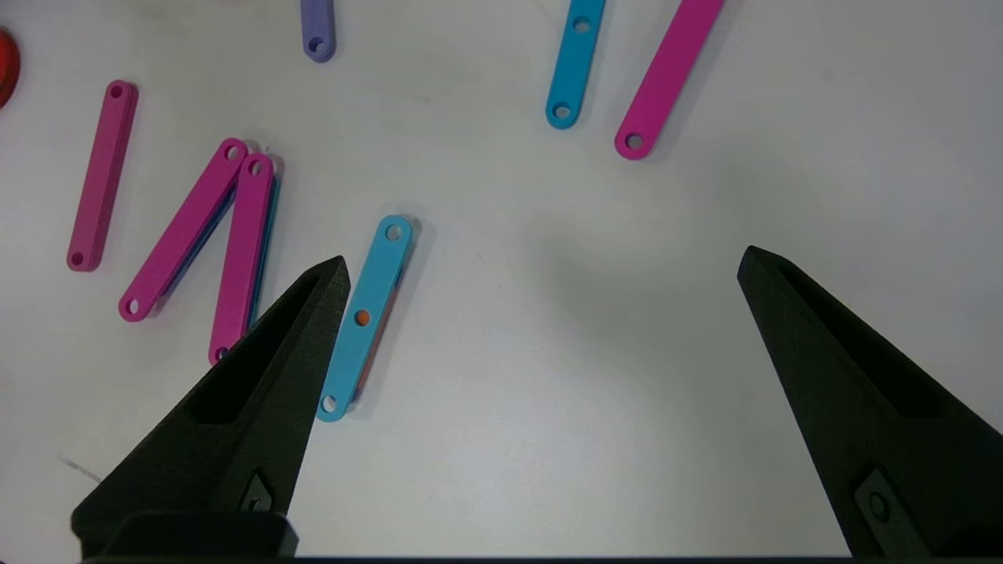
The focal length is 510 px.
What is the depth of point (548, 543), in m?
0.260
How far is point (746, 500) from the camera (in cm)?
24.7
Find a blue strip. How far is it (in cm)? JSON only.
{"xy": [569, 83], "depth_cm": 27.8}
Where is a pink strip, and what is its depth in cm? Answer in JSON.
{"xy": [656, 96], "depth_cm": 26.4}
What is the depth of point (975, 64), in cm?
25.0
